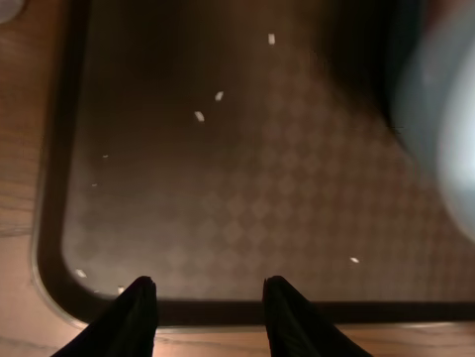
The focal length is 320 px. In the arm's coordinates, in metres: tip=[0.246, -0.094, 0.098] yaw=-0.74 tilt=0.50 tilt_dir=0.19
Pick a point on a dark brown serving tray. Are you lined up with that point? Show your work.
Dark brown serving tray: pixel (274, 188)
Going straight down, the gripper lands at: (152, 223)
Error right in the image ≈ 0.082 m
Error up in the image ≈ 0.020 m
Image right, in the arm's axes = (cos(yaw), sin(yaw)) = (cos(-0.74), sin(-0.74)) = (0.738, -0.674)
Image up, in the arm's axes = (-sin(yaw), cos(yaw)) = (0.674, 0.738)
Move = error right × image right + error up × image up = 0.082 × (0.738, -0.674) + 0.020 × (0.674, 0.738) = (0.074, -0.041) m
Goal = tip + move = (0.246, -0.094) + (0.074, -0.041) = (0.320, -0.135) m
Distance to move = √(0.074² + (-0.041)²) = 0.085 m
Lined up (within 0.02 m)? 0.085 ≥ 0.02, so no
